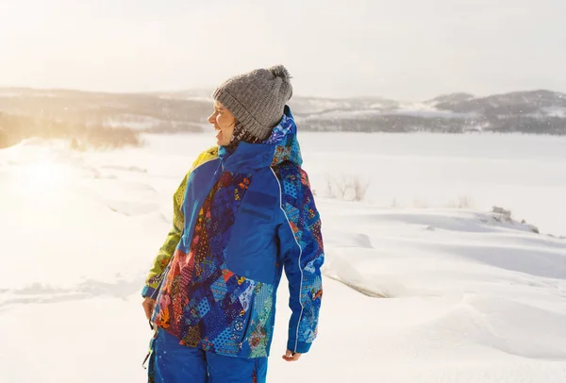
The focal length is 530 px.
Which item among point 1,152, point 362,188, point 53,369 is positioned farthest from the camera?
point 362,188

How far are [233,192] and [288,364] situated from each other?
1.15 meters

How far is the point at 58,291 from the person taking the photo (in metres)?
3.07

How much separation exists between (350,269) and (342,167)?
17387 mm

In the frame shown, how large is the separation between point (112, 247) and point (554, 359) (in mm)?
3065

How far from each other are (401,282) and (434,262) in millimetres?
900

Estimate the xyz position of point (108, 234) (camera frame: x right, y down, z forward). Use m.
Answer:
(-1.52, 0.37, 4.65)

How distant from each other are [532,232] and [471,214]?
1.00 meters

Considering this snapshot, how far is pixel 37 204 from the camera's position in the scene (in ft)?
17.7

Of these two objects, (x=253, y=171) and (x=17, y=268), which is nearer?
(x=253, y=171)

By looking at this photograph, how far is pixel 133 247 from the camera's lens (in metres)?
4.16

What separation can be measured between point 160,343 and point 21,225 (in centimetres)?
351

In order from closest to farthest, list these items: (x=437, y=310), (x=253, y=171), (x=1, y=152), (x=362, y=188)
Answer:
(x=253, y=171) → (x=437, y=310) → (x=1, y=152) → (x=362, y=188)

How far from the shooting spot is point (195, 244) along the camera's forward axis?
147 cm

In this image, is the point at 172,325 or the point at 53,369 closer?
the point at 172,325

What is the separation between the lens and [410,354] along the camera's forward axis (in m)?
2.40

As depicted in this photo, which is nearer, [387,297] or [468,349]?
[468,349]

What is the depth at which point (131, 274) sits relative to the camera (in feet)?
11.2

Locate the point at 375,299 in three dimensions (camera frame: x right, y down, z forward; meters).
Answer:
(0.58, 0.67, 3.31)

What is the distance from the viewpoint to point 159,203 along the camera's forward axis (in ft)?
21.5

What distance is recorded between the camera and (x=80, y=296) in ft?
9.97

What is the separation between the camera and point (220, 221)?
4.75 ft

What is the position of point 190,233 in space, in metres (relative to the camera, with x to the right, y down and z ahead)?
(-0.26, 0.12, 1.50)
